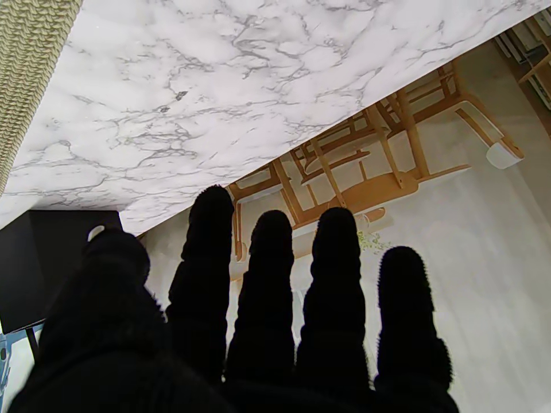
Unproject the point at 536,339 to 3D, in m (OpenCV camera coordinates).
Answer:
(0.428, 0.219, 0.525)

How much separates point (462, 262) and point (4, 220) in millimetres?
731

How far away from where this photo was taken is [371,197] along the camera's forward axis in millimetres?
656

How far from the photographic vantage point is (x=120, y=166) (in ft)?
1.244

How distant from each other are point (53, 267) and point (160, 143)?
24.2 cm

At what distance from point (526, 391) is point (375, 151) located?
48.9 centimetres

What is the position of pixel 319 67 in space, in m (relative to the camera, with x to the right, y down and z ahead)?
(0.044, -0.141, 0.328)

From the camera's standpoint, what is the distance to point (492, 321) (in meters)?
0.547

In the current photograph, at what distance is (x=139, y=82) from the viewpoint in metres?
0.253

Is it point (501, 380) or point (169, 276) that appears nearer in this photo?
point (501, 380)

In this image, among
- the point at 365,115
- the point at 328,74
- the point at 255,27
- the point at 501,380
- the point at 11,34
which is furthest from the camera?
the point at 365,115

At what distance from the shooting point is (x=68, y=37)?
0.189m

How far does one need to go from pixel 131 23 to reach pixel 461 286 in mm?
619

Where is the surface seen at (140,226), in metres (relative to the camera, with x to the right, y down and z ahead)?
(-0.303, 0.046, 0.686)

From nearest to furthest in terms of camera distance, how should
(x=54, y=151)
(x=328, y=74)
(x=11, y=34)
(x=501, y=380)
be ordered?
(x=11, y=34) → (x=54, y=151) → (x=328, y=74) → (x=501, y=380)

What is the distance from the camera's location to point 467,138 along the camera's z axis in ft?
2.024

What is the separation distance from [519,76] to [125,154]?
690 mm

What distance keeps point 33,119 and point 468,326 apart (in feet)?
2.227

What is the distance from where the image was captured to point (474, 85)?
2.050ft

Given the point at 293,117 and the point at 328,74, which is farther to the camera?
the point at 293,117

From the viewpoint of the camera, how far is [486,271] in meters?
0.563

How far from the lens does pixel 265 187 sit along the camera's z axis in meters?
0.741

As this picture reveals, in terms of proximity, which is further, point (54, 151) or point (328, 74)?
point (328, 74)
